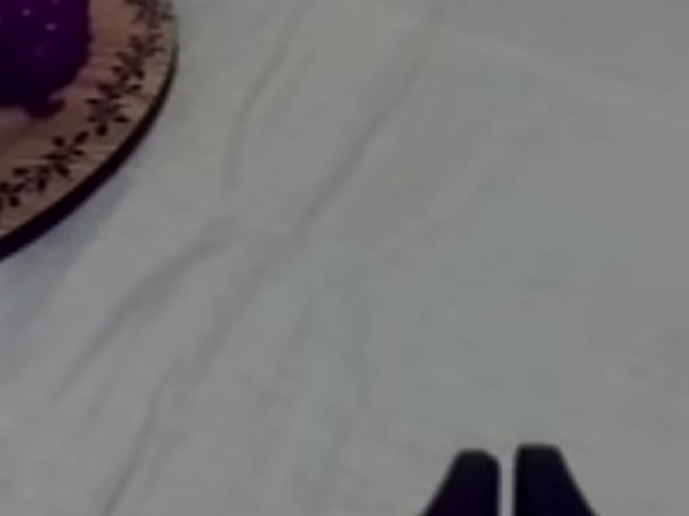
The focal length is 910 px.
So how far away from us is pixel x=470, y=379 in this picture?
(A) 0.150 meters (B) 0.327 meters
B

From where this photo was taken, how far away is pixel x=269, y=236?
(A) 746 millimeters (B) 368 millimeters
B

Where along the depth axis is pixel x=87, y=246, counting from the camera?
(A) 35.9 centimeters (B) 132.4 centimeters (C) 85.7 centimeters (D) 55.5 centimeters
A

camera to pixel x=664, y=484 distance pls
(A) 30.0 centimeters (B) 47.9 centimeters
A

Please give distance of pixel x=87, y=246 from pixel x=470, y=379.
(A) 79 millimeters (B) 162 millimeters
B

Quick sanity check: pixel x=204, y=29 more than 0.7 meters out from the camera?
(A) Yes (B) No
B

